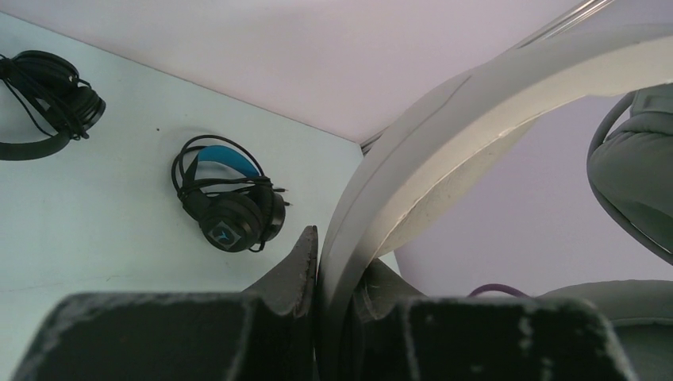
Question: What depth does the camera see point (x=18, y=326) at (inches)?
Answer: 14.4in

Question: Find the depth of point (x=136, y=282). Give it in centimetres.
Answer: 46.7cm

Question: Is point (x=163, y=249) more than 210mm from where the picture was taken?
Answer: yes

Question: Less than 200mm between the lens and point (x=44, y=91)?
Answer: no

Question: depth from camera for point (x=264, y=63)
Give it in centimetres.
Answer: 70.6cm

